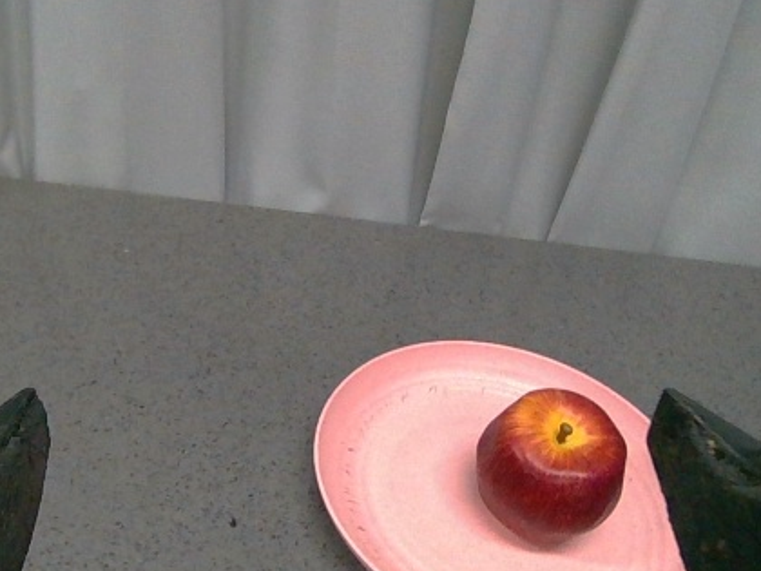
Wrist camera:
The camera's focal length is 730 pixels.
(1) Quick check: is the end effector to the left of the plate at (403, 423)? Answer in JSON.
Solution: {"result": true}
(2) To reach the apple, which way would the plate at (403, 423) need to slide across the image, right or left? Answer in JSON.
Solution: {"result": "right"}
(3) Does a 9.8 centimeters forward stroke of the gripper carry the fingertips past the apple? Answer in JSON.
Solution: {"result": false}
